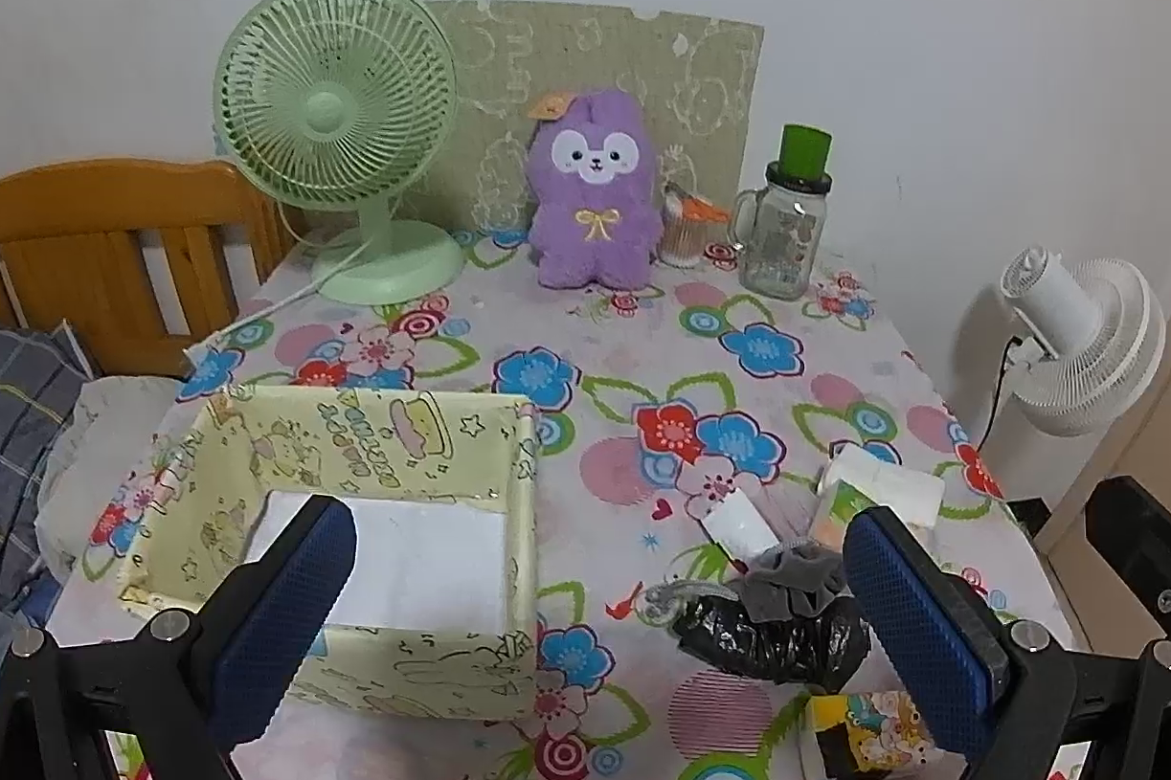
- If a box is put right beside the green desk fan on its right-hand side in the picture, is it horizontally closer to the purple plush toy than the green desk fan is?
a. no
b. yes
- b. yes
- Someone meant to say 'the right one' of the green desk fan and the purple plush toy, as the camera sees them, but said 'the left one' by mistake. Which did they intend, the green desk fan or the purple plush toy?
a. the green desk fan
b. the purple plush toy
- b. the purple plush toy
